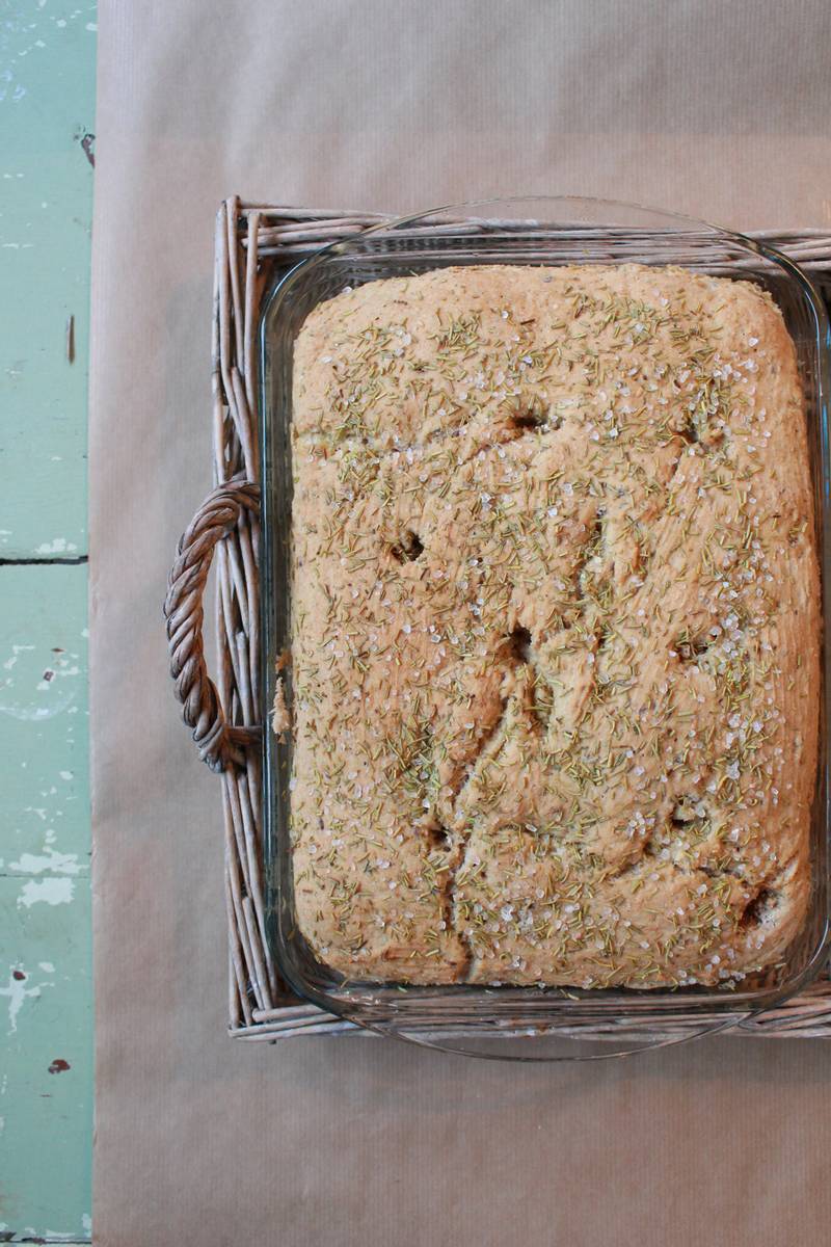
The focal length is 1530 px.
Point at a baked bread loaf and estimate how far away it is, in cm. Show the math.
Position in the image: (550, 630)
Edge pixels: (550, 270), (555, 979)
Span in pixels = √((555 - 550)² + (979 - 270)²) = 709 px
Physical span ≈ 29.2 cm
Depth = focal length × physical span / span in pixels = 1530 × 29.2 / 709 = 63.0 cm
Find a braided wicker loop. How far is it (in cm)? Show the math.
Position in the image: (189, 626)
Edge pixels: (205, 761), (214, 488)
Span in pixels = √((214 - 205)² + (761 - 488)²) = 273 px
Physical span ≈ 11.9 cm
Depth = focal length × physical span / span in pixels = 1530 × 11.9 / 273 = 66.7 cm
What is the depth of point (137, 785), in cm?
76.9
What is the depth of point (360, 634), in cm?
63.3
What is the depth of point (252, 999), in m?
0.74
